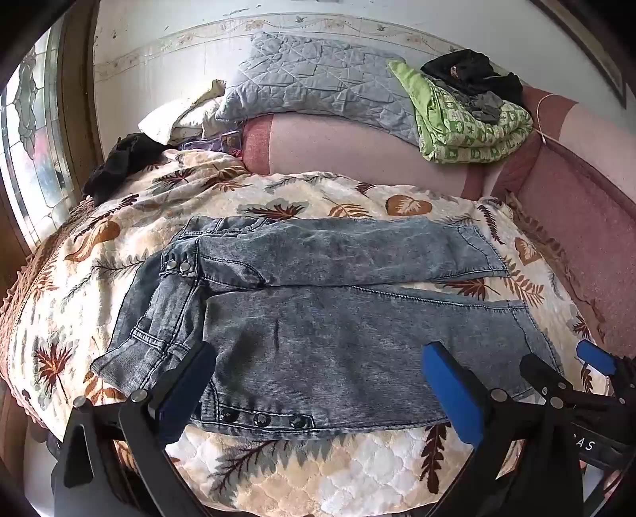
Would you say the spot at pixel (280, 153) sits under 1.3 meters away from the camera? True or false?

True.

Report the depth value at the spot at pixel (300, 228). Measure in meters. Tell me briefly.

Around 0.359 meters.

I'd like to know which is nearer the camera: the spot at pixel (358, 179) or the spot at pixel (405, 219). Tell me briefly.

It looks like the spot at pixel (405, 219) is nearer.

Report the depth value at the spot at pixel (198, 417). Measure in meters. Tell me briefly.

Somewhere near 0.176 meters.

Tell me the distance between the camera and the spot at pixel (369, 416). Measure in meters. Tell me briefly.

Somewhere near 0.198 meters.

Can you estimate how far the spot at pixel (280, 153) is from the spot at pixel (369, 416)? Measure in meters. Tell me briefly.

0.670 meters or so.

